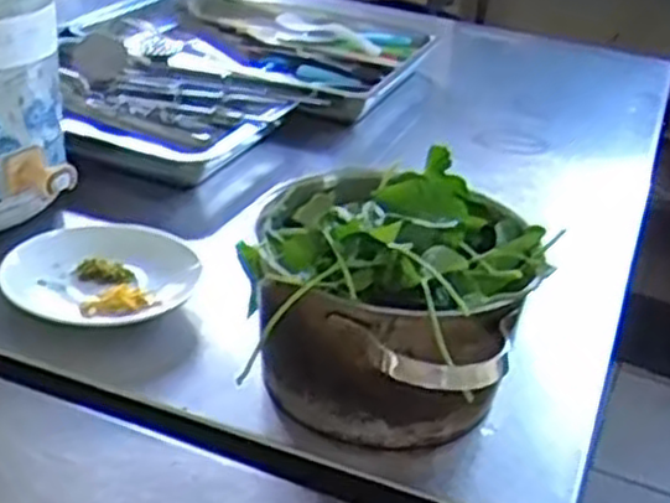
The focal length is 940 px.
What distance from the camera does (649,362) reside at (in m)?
2.48

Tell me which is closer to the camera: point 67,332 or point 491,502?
point 491,502

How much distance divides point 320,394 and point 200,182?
1.246 ft

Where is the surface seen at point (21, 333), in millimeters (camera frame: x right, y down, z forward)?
(-233, 61, 697)

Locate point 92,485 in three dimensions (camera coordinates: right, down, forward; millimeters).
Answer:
(-148, 143, 572)

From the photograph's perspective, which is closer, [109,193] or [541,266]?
[541,266]

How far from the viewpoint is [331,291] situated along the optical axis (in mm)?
570

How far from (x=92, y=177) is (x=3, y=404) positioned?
382mm

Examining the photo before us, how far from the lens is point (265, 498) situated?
1.884 ft

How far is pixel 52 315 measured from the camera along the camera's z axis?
69.3 cm

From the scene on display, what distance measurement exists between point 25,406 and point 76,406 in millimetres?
33

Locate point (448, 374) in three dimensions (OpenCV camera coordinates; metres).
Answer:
(0.066, 0.072, 0.544)

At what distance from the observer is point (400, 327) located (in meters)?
0.56

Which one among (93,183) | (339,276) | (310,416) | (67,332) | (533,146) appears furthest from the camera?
(533,146)

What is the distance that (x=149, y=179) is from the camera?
37.22 inches

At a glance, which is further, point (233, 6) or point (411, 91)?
point (233, 6)

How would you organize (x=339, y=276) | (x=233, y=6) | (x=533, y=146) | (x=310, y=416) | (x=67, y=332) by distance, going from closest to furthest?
(x=339, y=276) < (x=310, y=416) < (x=67, y=332) < (x=533, y=146) < (x=233, y=6)

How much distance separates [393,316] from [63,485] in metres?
0.23

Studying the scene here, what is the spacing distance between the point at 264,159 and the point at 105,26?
346mm

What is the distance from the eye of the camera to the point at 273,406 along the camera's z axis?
65.2 centimetres

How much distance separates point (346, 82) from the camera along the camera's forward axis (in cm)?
114.0

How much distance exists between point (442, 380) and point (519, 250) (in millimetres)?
139

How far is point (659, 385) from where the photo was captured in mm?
2384
